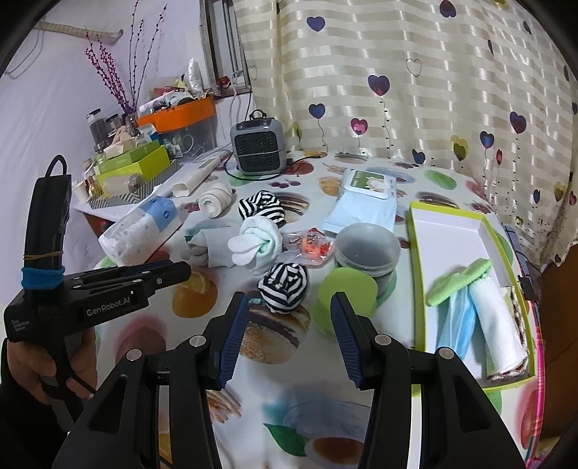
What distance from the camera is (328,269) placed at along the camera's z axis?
0.272m

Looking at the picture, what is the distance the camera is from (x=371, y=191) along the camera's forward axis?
10.74 inches

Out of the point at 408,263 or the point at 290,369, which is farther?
the point at 408,263

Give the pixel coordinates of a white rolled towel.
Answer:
(502,325)

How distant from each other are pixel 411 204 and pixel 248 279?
0.873ft

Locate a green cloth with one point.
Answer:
[459,280]

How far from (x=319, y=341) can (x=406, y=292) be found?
0.119 meters

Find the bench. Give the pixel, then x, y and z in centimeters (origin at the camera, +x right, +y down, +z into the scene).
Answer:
[282, 415], at (-0.4, 14.9, 14.9)

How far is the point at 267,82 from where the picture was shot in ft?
1.658

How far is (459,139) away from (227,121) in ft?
2.546

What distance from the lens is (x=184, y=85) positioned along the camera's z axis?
60.1 centimetres

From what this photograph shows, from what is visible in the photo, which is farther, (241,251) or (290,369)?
(241,251)

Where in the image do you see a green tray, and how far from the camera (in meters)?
[419,253], 0.229 meters

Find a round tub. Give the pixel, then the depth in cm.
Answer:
(367,253), 20.5 cm

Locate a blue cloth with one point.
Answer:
(457,321)

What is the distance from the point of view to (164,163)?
2.018ft

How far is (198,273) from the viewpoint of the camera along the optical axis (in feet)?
0.944

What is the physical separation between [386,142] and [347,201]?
1.392ft

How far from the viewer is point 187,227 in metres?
0.378

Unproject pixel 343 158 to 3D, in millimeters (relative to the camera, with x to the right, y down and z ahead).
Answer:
(149, -225, 554)

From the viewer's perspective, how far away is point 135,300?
11.8 centimetres

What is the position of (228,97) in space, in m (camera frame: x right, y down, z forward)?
(-0.209, -0.517, 0.653)

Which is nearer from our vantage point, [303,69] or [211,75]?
[303,69]
